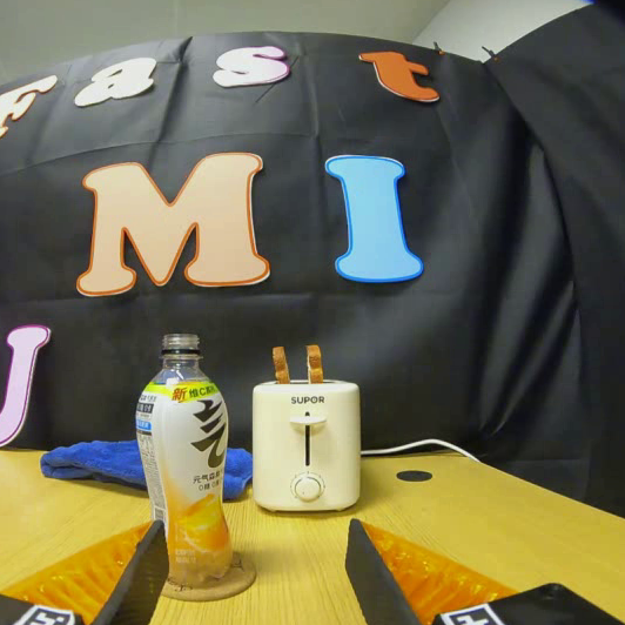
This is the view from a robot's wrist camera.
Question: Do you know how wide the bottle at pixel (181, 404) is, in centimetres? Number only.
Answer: 5.3

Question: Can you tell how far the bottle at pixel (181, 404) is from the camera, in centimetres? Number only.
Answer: 22.3

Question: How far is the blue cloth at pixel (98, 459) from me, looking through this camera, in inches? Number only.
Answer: 18.1

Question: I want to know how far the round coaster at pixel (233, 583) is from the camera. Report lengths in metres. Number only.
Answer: 0.240

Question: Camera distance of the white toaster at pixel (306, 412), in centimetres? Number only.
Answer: 38.7

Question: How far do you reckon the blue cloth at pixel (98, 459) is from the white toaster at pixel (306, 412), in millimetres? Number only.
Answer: 290

